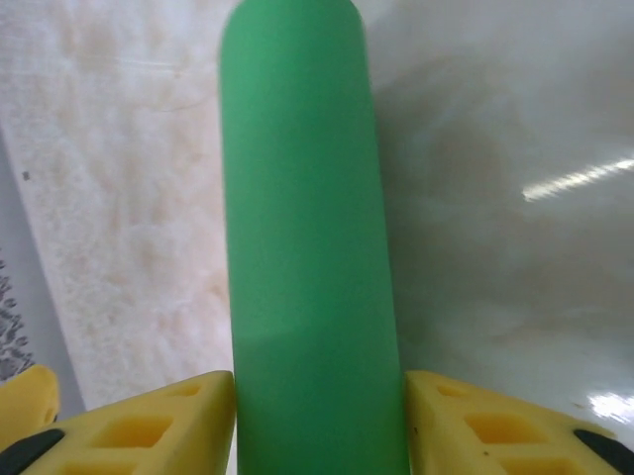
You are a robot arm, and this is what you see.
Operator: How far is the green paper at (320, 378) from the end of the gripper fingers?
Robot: 16 mm
